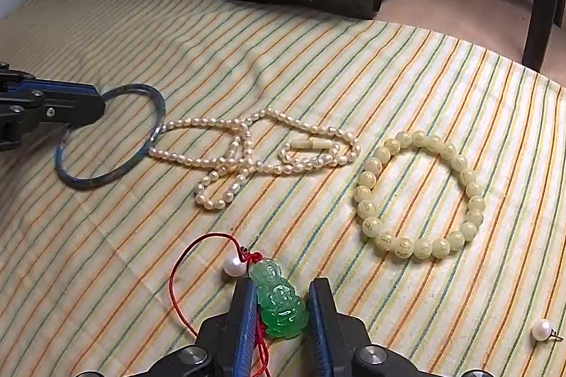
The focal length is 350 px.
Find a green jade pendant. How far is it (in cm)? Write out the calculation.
Location: (284, 314)
Edge pixels: (265, 259), (292, 337)
Span in the image = √((292 − 265)² + (337 − 259)²) = 83 px
Actual span ≈ 3.0 cm
Distance = focal length × actual span ÷ span in the image = 350 × 3.0 ÷ 83 = 12.7 cm
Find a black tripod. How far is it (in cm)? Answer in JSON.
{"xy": [547, 3], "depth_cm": 15.8}
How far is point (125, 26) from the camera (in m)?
0.228
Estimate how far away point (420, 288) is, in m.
0.120
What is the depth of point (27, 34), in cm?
25.2
